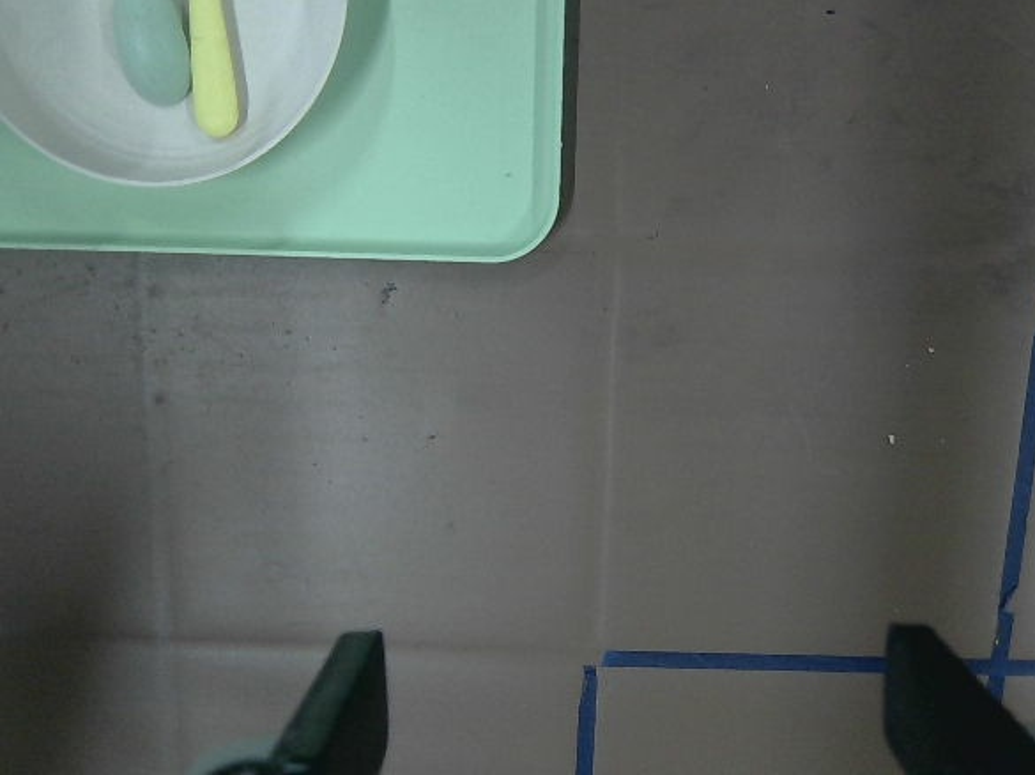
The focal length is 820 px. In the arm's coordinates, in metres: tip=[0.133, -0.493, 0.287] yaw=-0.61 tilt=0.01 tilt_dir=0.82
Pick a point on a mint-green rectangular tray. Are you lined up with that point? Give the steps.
Mint-green rectangular tray: at (427, 154)
Going straight down, the gripper lands at: (592, 401)
Error right in the picture ≈ -0.084 m
Error up in the picture ≈ 0.132 m
Picture right, in the arm's axes = (cos(yaw), sin(yaw)) = (cos(-0.61), sin(-0.61)) = (0.820, -0.573)
Picture up, in the arm's axes = (-sin(yaw), cos(yaw)) = (0.573, 0.820)
Move = error right × picture right + error up × picture up = -0.084 × (0.820, -0.573) + 0.132 × (0.573, 0.820) = (0.007, 0.156) m
Target = tip + move = (0.133, -0.493) + (0.007, 0.156) = (0.140, -0.337) m
Distance to move = √(0.007² + 0.156²) = 0.156 m
Lined up (within 0.02 m)? 0.156 ≥ 0.02, so no
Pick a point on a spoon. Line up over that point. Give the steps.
Spoon: at (151, 41)
Going straight down, the gripper lands at: (592, 401)
Error right in the picture ≈ -0.219 m
Error up in the picture ≈ 0.191 m
Picture right, in the arm's axes = (cos(yaw), sin(yaw)) = (cos(-0.61), sin(-0.61)) = (0.820, -0.573)
Picture up, in the arm's axes = (-sin(yaw), cos(yaw)) = (0.573, 0.820)
Move = error right × picture right + error up × picture up = -0.219 × (0.820, -0.573) + 0.191 × (0.573, 0.820) = (-0.070, 0.282) m
Target = tip + move = (0.133, -0.493) + (-0.070, 0.282) = (0.063, -0.211) m
Distance to move = √((-0.070)² + 0.282²) = 0.291 m
Lined up already (within 0.02 m)? 0.291 ≥ 0.02, so no
